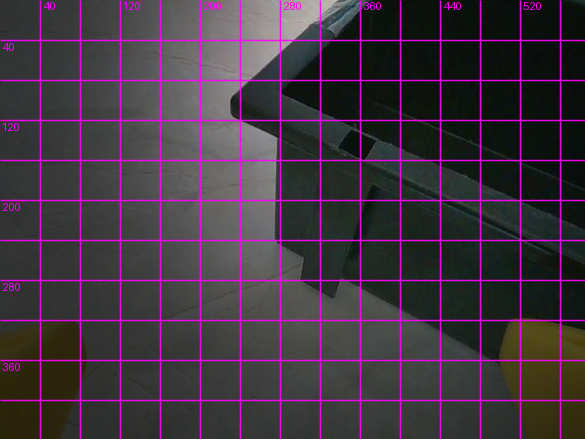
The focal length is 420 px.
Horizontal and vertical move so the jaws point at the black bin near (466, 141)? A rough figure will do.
right by 9 cm, then up by 0 cm
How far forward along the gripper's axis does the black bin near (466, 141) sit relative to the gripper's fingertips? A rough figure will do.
13 cm
